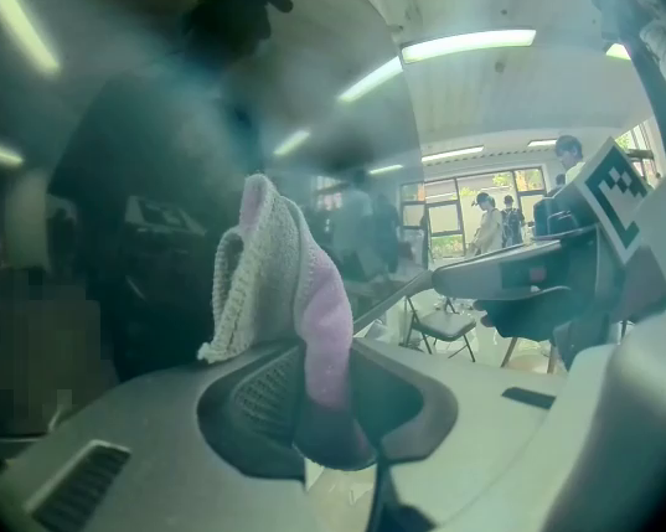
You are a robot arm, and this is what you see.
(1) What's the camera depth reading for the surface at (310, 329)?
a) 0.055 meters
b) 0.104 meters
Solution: b
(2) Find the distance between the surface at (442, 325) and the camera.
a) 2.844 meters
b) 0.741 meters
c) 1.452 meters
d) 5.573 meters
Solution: c
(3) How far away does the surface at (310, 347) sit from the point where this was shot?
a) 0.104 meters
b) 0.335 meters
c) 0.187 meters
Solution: a
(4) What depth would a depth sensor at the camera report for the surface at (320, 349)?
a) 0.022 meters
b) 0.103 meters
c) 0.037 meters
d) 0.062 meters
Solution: b
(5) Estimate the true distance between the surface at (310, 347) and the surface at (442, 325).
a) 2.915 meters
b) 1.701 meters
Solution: b
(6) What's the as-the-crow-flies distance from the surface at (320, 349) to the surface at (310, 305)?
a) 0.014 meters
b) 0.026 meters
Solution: b
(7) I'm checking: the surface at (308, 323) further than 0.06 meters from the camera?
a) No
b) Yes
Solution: b
